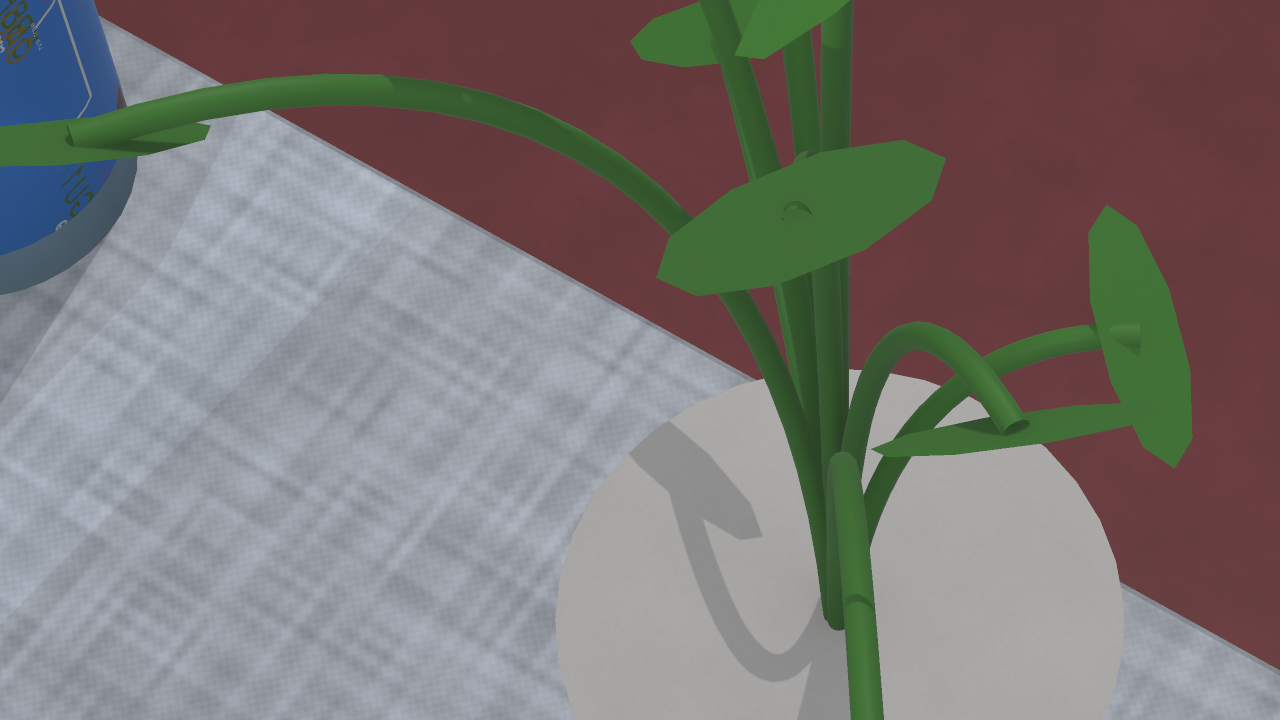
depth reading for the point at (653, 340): 74.1cm.
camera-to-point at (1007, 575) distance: 60.8cm.
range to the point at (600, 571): 61.3cm.
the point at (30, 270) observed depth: 75.2cm.
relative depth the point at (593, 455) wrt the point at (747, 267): 29.6cm.
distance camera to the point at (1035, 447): 62.0cm.
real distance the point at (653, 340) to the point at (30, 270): 13.7cm.
